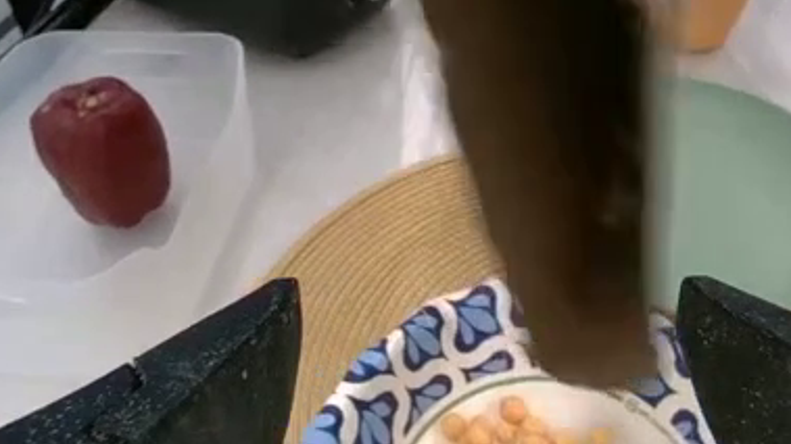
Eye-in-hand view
**Question:** Looking at this frame, how far are the fingertips from the cereal bowl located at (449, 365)? [centimetres] Leave out the unit.
**Answer:** 19.8

